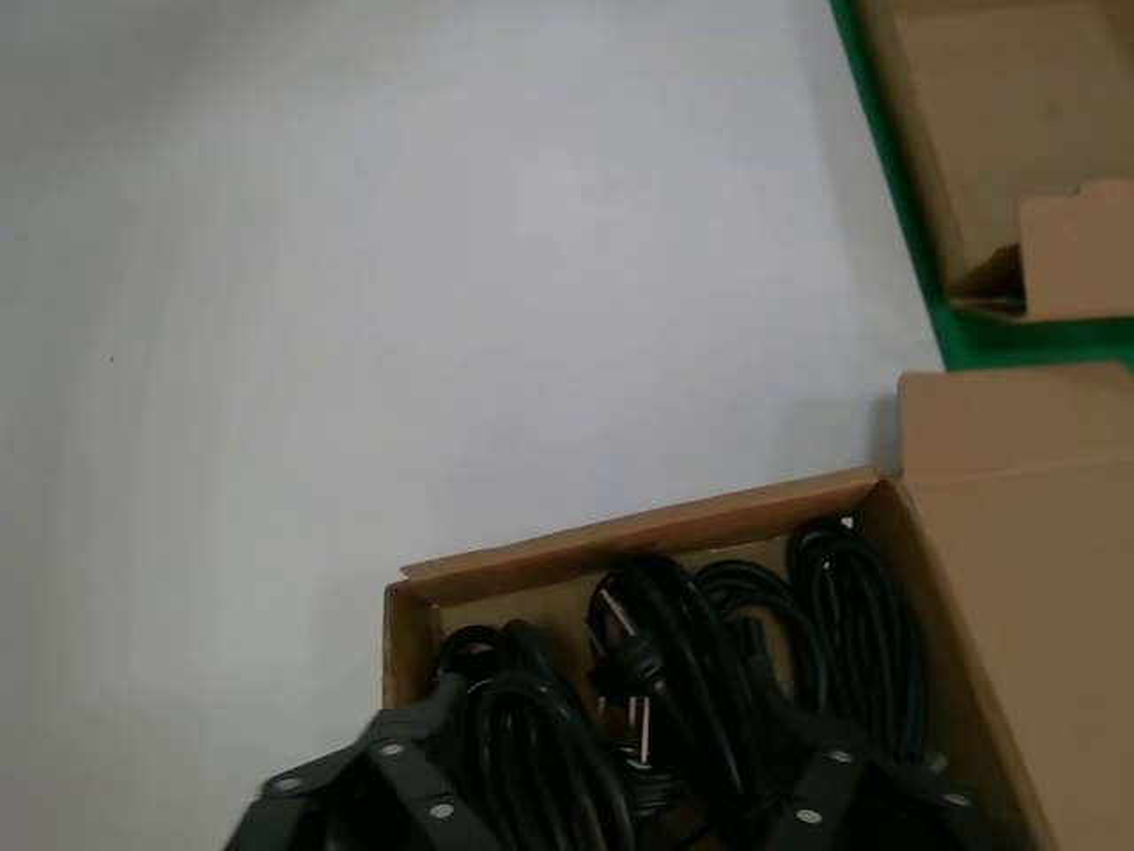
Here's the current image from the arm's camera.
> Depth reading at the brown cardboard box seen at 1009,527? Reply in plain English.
Maybe 26.0 cm.
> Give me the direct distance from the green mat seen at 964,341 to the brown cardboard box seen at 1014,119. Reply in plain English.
It's about 15.1 cm.
